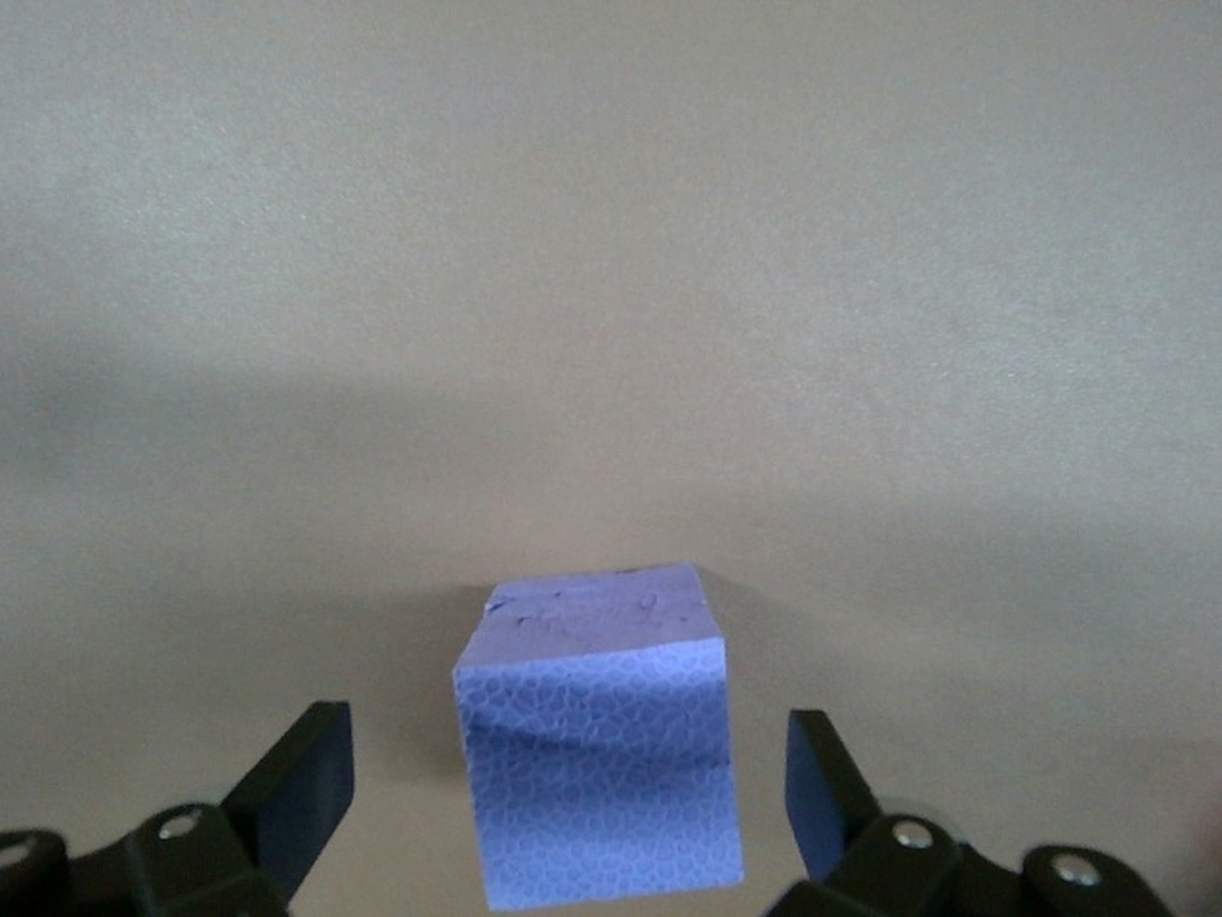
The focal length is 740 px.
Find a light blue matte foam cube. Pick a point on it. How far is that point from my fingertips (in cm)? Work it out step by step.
Where the fingertips would meet: at (570, 746), depth ≈ 16.4 cm
Light blue matte foam cube: at (587, 677), depth ≈ 15.9 cm
Ahead = object depth - fingertip depth = 15.9 - 16.4 = -0.5 cm
Right of the fingertips ≈ 0.4 cm
Down from the fingertips ≈ -1.7 cm
Total distance = √(ahead² + right² + down²) = √((-0.5)² + 0.4² + (-1.7)²) = 1.8 cm
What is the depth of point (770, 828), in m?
0.23
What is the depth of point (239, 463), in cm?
21.3
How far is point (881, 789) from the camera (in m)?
0.23
